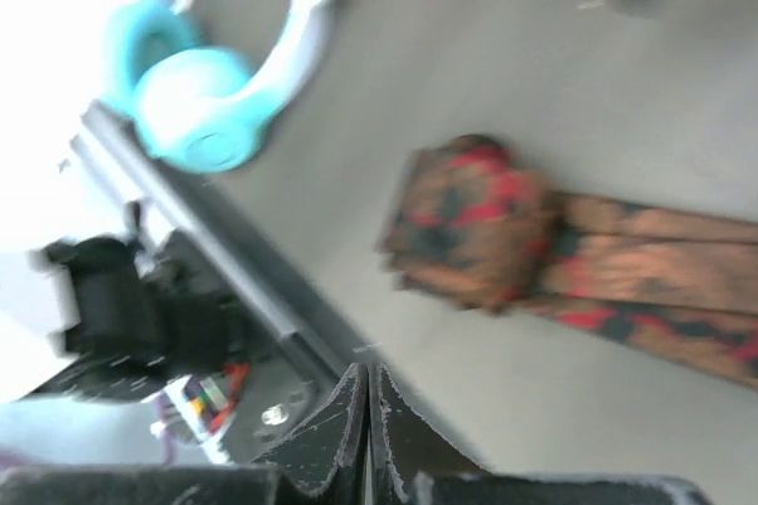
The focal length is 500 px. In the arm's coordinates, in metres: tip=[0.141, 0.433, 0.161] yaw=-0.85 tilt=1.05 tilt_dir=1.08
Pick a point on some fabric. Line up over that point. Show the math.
Fabric: pixel (681, 286)
Going straight down, the gripper lands at: (508, 361)
Error right in the image ≈ 0.085 m
Error up in the image ≈ 0.037 m
Image right, in the arm's axes = (cos(yaw), sin(yaw)) = (cos(-0.85), sin(-0.85)) = (0.660, -0.751)
Image up, in the arm's axes = (-sin(yaw), cos(yaw)) = (0.751, 0.660)
Move = error right × image right + error up × image up = 0.085 × (0.660, -0.751) + 0.037 × (0.751, 0.660) = (0.084, -0.039) m
Goal = tip + move = (0.141, 0.433) + (0.084, -0.039) = (0.225, 0.394) m
Length of the move = √(0.084² + (-0.039)²) = 0.093 m
Lined up to begin with (within 0.02 m)? 0.093 ≥ 0.02, so no
